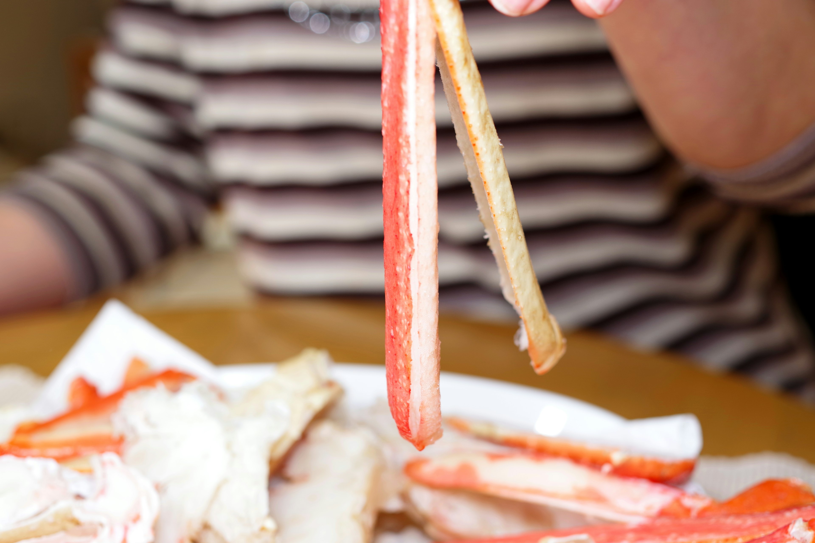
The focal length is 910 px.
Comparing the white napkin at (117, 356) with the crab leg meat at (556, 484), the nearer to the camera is the crab leg meat.
